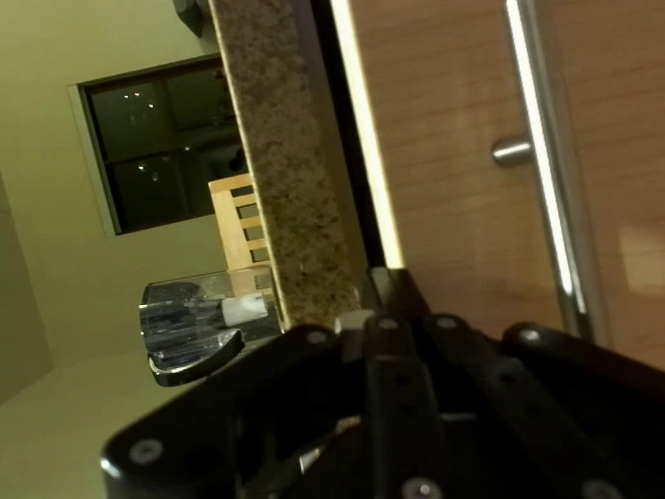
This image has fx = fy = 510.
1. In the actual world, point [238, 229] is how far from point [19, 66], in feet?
approximately 11 ft
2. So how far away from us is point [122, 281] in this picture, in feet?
approximately 14 ft
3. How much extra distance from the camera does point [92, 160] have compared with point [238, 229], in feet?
approximately 9 ft
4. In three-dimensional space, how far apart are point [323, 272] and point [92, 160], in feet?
approximately 14 ft
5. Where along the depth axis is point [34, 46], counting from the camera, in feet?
approximately 12 ft
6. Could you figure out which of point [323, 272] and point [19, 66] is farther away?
point [19, 66]
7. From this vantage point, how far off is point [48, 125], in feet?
approximately 13 ft
